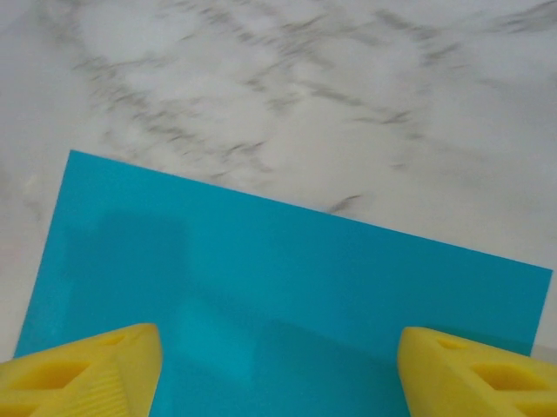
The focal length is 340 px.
end effector advance needed to reach the teal paper sheet @ (281,304) - 0.7 inches
